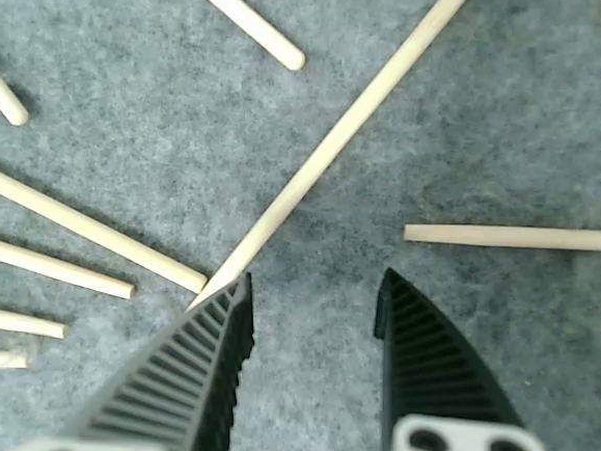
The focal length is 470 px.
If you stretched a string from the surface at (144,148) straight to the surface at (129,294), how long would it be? 0.044 meters
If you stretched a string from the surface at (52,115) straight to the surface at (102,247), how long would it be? 0.041 meters
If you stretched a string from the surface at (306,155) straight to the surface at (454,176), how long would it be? 0.043 meters
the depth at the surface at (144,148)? 0.140 meters
